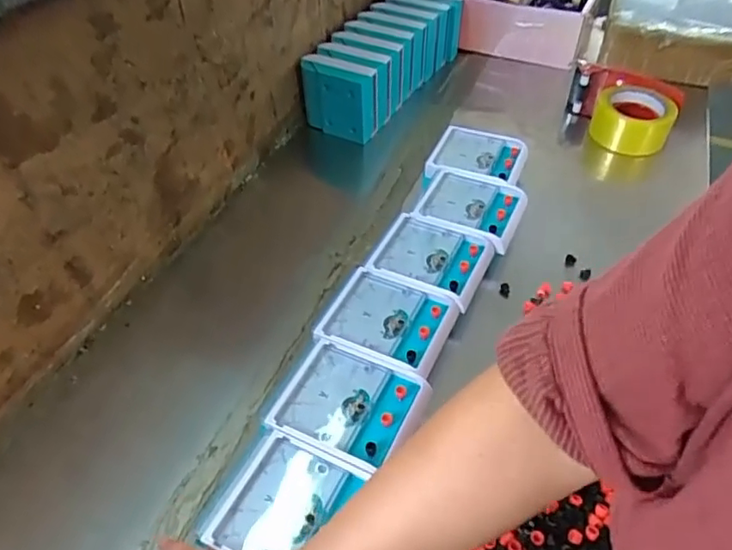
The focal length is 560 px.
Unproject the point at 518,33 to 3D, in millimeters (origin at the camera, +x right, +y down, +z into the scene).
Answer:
(259, -410, 954)

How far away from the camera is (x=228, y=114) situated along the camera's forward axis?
0.704 meters

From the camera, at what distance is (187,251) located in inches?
27.57

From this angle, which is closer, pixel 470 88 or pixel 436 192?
pixel 436 192

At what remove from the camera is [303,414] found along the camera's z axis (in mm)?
495

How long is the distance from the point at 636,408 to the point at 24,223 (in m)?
0.487

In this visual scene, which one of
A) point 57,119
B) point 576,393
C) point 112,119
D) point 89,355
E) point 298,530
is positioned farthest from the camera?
point 89,355

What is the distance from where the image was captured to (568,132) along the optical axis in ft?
2.949

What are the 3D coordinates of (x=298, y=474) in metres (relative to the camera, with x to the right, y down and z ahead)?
(-0.055, 0.163, 0.457)

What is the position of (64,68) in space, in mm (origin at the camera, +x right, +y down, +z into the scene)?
(-257, -176, 478)

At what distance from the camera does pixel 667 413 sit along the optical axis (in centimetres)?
25.3

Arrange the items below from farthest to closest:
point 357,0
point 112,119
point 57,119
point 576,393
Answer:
point 357,0, point 112,119, point 57,119, point 576,393

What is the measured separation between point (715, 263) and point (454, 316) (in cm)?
35.0

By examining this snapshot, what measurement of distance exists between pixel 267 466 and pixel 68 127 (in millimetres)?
346

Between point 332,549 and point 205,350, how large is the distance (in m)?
0.438

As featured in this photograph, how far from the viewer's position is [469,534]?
312 mm

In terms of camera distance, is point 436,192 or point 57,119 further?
point 436,192

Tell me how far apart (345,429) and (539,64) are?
75.9 cm

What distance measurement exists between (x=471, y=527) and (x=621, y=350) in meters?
0.131

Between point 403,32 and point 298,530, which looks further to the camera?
point 403,32

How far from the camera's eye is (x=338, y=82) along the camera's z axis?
77.9 cm

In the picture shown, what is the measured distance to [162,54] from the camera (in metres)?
0.583

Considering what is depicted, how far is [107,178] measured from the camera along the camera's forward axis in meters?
0.554
